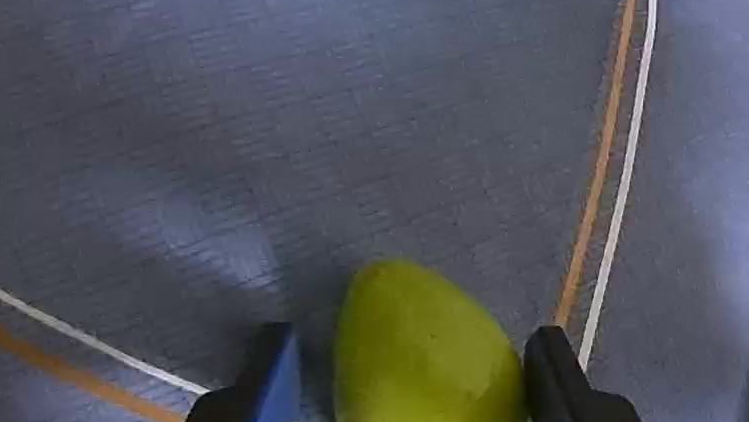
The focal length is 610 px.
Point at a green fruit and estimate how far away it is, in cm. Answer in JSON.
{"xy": [431, 410], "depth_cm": 10.1}
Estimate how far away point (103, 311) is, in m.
0.110
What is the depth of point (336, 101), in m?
0.140
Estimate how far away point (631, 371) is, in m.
0.156
